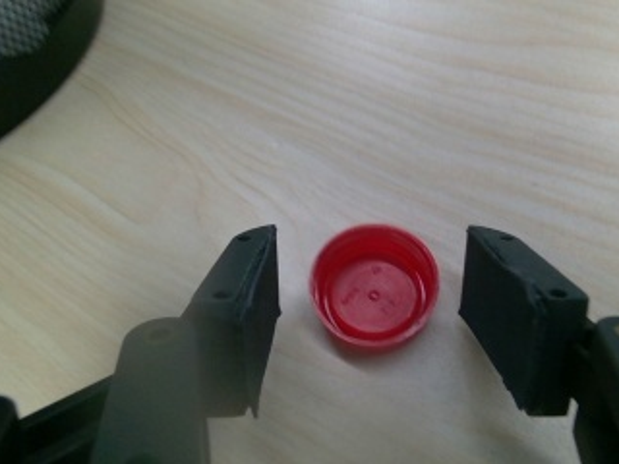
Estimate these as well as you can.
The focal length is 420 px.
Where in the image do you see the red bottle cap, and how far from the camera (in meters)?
(374, 285), 0.099 m
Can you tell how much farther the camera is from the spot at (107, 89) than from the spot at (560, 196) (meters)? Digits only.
0.057
